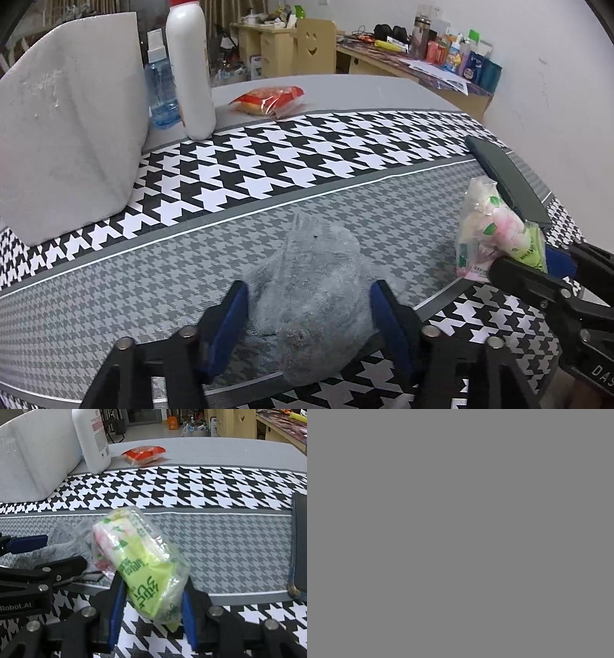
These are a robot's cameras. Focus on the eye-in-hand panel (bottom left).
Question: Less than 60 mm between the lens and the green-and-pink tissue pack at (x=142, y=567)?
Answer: No.

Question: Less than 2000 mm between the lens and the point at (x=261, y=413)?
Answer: Yes.

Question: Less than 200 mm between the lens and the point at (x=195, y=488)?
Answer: No.

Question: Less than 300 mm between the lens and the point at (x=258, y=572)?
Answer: Yes.

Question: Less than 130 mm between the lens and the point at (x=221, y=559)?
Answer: No.

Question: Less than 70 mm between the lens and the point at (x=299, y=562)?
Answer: No.

